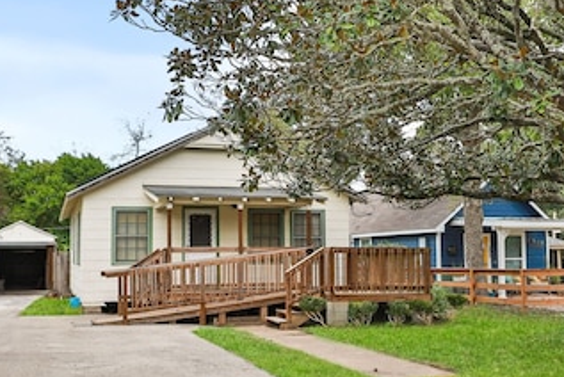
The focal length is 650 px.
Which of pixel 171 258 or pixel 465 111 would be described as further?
pixel 171 258

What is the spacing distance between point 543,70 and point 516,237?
19.7m

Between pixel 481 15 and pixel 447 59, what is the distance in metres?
0.68

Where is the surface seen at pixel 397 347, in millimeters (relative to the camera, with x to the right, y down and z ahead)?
(1790, 2497, 10197)

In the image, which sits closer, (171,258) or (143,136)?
(171,258)

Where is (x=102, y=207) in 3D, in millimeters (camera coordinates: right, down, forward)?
(-4395, 463, 15557)

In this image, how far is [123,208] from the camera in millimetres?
15647

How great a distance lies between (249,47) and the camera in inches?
280

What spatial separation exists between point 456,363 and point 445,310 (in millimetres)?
5346

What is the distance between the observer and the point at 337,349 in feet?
32.7

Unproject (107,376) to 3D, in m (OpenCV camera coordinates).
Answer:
(-2.10, 2.26, 7.59)

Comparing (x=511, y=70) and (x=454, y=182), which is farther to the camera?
(x=454, y=182)

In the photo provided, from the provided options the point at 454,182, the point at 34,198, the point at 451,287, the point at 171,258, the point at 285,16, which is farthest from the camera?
the point at 34,198

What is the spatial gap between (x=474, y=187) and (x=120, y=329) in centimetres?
692

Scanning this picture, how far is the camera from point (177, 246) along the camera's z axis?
16.0 m

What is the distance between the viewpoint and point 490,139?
34.2ft

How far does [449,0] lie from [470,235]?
1443cm

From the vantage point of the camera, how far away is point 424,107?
8469 mm

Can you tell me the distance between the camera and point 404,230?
25.8m

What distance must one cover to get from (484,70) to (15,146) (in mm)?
52632

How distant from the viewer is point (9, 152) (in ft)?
171

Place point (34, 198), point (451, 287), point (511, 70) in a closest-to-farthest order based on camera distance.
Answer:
1. point (511, 70)
2. point (451, 287)
3. point (34, 198)

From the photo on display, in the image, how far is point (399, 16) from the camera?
5419 mm
